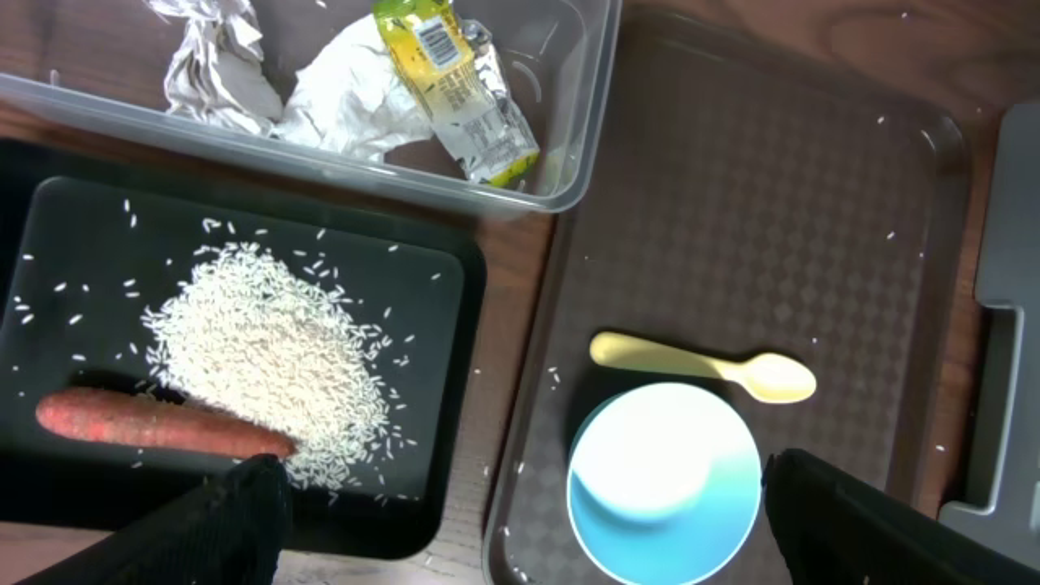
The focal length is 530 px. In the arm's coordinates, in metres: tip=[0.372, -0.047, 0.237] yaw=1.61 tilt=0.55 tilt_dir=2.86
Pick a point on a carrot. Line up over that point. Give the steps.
Carrot: at (85, 413)
Spot straight below the gripper: (447, 367)
Gap right in the image ~ -0.193 m
Gap up in the image ~ -0.023 m
Image right, in the arm's axes = (cos(yaw), sin(yaw)) = (cos(1.61), sin(1.61)) = (-0.039, 0.999)
Image up, in the arm's axes = (-sin(yaw), cos(yaw)) = (-0.999, -0.039)
Move = gap right * image right + gap up * image up = -0.193 * (-0.039, 0.999) + (-0.023) * (-0.999, -0.039) = (0.031, -0.192) m
Goal = tip + move = (0.372, -0.047) + (0.031, -0.192) = (0.403, -0.239) m
Distance to move = sqrt(0.031**2 + (-0.192)**2) = 0.194 m
Lined up before the move (within 0.02 m)? 0.194 >= 0.02, so no
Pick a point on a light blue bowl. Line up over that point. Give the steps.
Light blue bowl: at (667, 465)
Spot straight below the gripper: (447, 367)
Gap right in the image ~ 0.145 m
Gap up in the image ~ -0.065 m
Image right, in the arm's axes = (cos(yaw), sin(yaw)) = (cos(1.61), sin(1.61)) = (-0.039, 0.999)
Image up, in the arm's axes = (-sin(yaw), cos(yaw)) = (-0.999, -0.039)
Move = gap right * image right + gap up * image up = 0.145 * (-0.039, 0.999) + (-0.065) * (-0.999, -0.039) = (0.059, 0.147) m
Goal = tip + move = (0.372, -0.047) + (0.059, 0.147) = (0.431, 0.100) m
Distance to move = sqrt(0.059**2 + 0.147**2) = 0.158 m
Lined up before the move (within 0.02 m)? 0.158 >= 0.02, so no
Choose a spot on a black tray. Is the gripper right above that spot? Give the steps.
Black tray: at (77, 488)
Spot straight below the gripper: (447, 367)
Gap right in the image ~ -0.206 m
Gap up in the image ~ -0.069 m
Image right, in the arm's axes = (cos(yaw), sin(yaw)) = (cos(1.61), sin(1.61)) = (-0.039, 0.999)
Image up, in the arm's axes = (-sin(yaw), cos(yaw)) = (-0.999, -0.039)
Move = gap right * image right + gap up * image up = -0.206 * (-0.039, 0.999) + (-0.069) * (-0.999, -0.039) = (0.077, -0.203) m
Goal = tip + move = (0.372, -0.047) + (0.077, -0.203) = (0.449, -0.250) m
Distance to move = sqrt(0.077**2 + (-0.203)**2) = 0.217 m
Lined up (within 0.02 m)? 0.217 >= 0.02, so no
